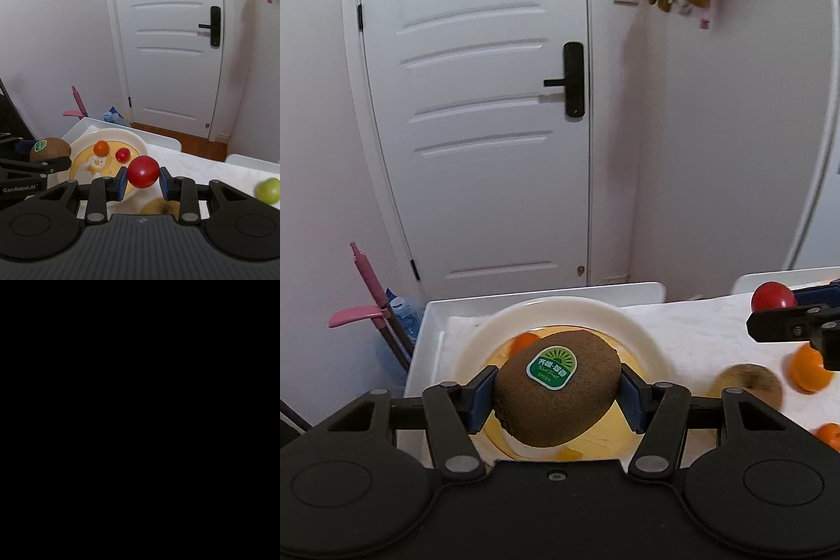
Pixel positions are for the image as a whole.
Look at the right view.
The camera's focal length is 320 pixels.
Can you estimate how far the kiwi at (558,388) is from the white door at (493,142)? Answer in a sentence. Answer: Going straight from the white door at (493,142) to the kiwi at (558,388) covers 109.1 centimeters.
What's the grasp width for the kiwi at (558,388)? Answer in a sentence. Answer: To fit around the kiwi at (558,388), the fingers should spread 5.8 centimeters.
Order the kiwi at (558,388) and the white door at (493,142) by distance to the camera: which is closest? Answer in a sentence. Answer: Weighing the kiwi at (558,388) against the white door at (493,142) for camera distance, the nearer is the kiwi.
